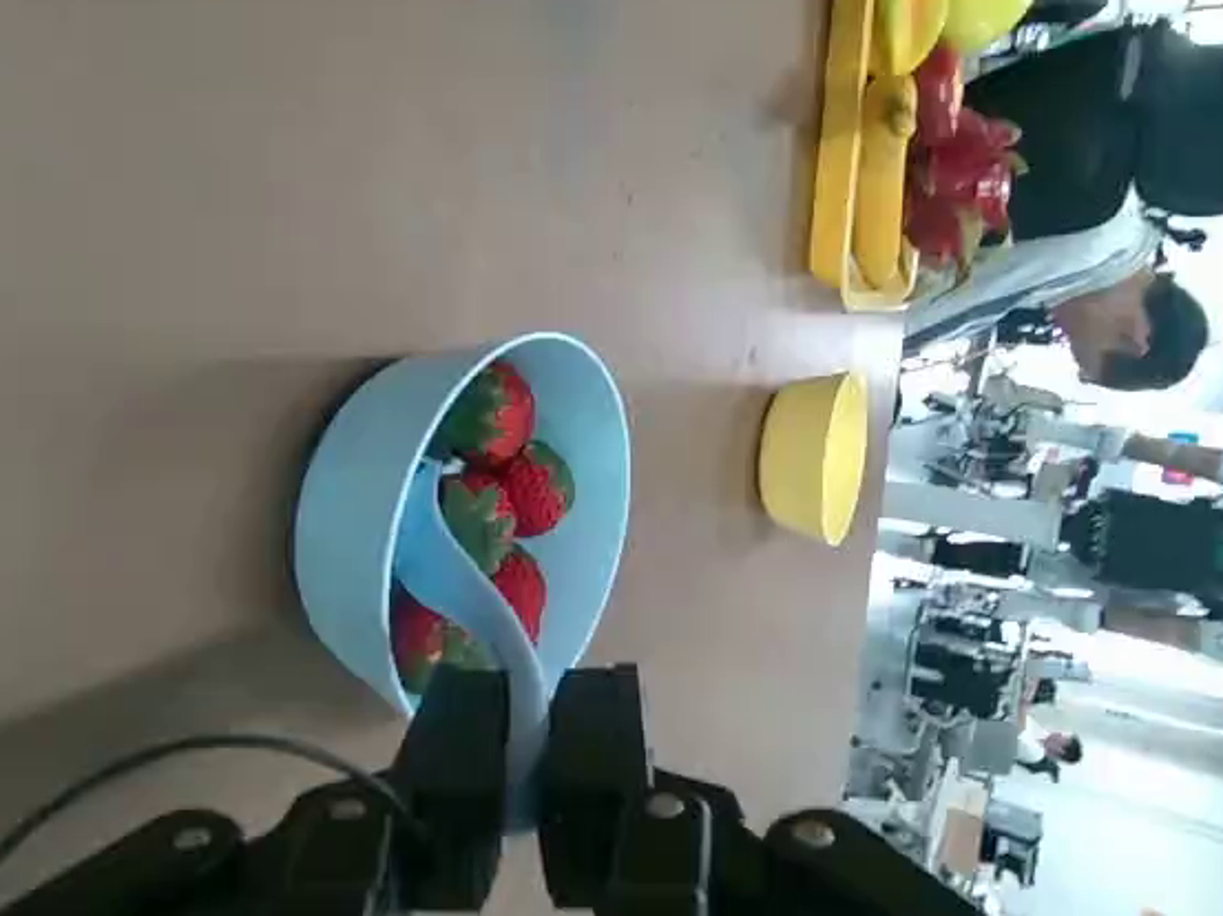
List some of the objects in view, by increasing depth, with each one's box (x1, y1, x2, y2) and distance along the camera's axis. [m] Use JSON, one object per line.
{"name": "light blue bowl", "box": [294, 334, 630, 766], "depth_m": 0.202}
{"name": "red strawberry", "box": [389, 586, 447, 695], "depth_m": 0.239}
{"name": "red strawberry", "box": [440, 469, 515, 575], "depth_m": 0.240}
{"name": "red strawberry", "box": [433, 361, 535, 467], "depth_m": 0.248}
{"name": "red strawberry", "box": [491, 547, 546, 644], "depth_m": 0.267}
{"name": "red strawberry", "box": [502, 440, 575, 535], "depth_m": 0.271}
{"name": "yellow cup", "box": [759, 374, 867, 544], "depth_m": 0.530}
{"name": "yellow banana", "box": [854, 75, 918, 290], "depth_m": 0.535}

